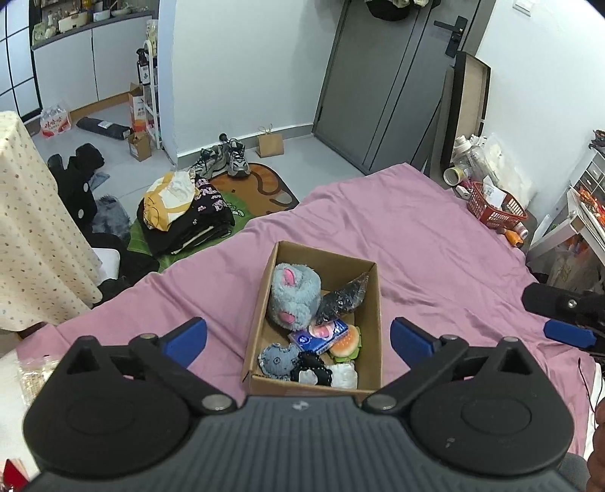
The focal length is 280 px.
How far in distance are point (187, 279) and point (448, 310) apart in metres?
0.448

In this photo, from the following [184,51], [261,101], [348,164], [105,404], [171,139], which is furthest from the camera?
[348,164]

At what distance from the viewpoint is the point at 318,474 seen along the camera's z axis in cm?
3.9

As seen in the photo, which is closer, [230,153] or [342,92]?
[230,153]

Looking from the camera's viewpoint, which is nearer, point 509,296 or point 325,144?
point 509,296

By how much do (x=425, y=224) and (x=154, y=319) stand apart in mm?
569

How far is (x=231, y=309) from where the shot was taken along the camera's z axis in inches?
15.64

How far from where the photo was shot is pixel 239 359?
0.358m

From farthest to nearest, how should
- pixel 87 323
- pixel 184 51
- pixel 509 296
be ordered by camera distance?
1. pixel 184 51
2. pixel 509 296
3. pixel 87 323

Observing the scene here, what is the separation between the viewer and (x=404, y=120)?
3.851ft

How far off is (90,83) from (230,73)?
1.328 meters

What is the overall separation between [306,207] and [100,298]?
52.7cm

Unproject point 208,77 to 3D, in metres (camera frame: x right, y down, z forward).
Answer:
(-0.395, -0.762, 1.005)

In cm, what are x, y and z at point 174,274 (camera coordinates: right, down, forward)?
(-19.8, 3.4, 41.3)

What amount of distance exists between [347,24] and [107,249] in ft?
5.000

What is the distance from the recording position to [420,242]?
1.827 ft

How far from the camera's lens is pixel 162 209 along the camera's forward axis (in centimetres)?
89.6

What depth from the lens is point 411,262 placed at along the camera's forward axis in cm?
51.7

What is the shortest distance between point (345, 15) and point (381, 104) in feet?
1.825

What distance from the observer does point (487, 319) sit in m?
0.450

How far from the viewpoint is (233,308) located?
0.398 meters

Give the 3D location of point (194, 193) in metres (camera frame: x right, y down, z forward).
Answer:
(-0.379, -0.215, 0.958)

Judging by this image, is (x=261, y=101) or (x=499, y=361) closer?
(x=499, y=361)
